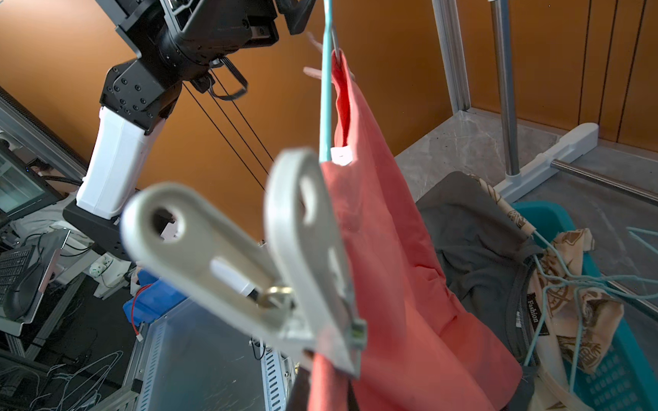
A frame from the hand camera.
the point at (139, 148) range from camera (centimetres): 32.5
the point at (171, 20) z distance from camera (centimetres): 18.5
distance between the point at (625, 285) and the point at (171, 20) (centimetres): 63.1
